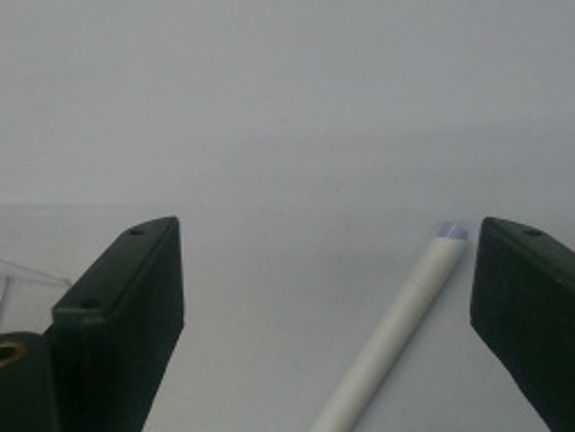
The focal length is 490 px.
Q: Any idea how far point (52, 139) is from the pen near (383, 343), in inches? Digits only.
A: 8.5
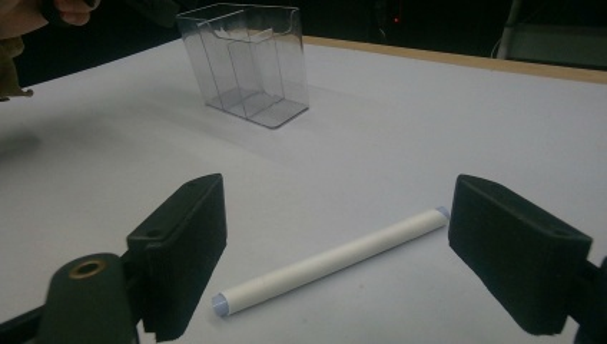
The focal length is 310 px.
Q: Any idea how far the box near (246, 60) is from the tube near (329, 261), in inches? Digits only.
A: 7.7
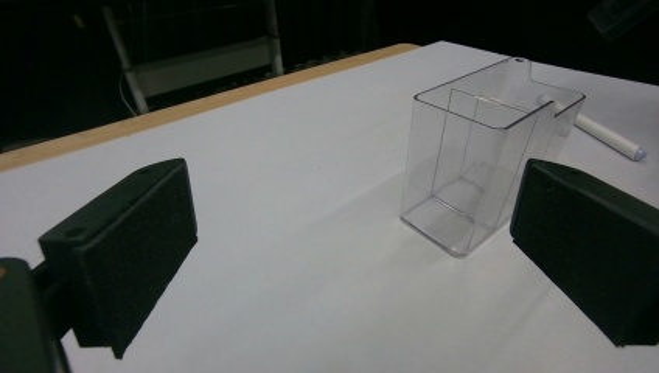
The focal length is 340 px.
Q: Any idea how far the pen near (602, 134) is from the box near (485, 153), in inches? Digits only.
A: 10.3
